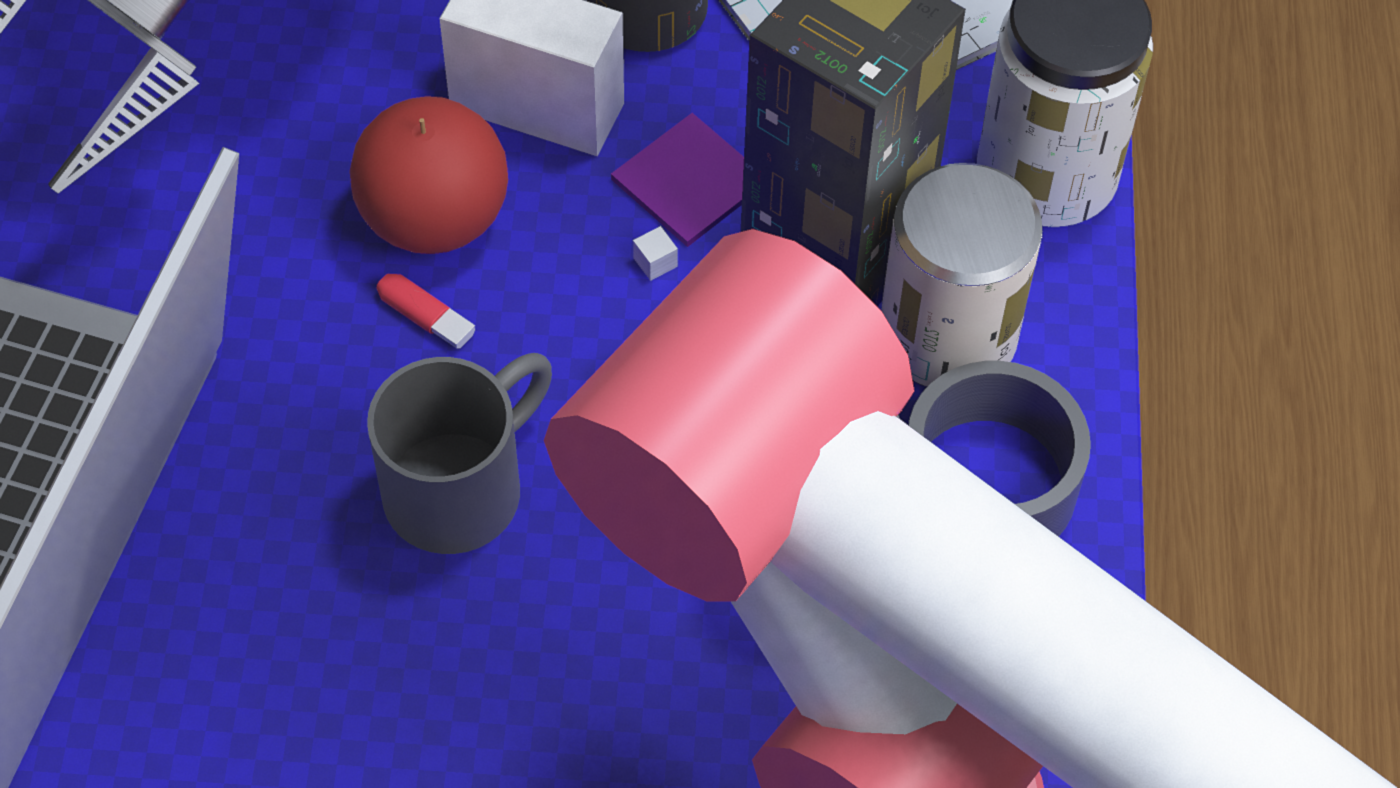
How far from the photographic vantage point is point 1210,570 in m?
2.017

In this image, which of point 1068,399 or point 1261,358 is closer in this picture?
point 1068,399

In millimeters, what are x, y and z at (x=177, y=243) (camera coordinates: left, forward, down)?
(237, 1155, -68)

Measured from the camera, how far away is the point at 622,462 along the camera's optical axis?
38.42 inches

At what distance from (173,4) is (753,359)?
0.466 meters

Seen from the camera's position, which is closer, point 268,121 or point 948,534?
point 948,534

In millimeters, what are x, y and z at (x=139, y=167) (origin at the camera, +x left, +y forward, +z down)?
(311, 1413, -126)

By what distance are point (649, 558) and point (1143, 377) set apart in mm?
1150

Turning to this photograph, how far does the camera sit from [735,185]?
1405 millimetres

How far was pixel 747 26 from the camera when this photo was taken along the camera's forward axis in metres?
1.457

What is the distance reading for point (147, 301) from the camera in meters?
1.139

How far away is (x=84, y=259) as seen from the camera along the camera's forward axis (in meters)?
1.381

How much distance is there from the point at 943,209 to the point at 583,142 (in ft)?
0.785

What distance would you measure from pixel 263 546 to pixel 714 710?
246 millimetres

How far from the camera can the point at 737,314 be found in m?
0.984

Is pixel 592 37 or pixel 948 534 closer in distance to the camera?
pixel 948 534

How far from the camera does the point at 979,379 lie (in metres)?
1.299

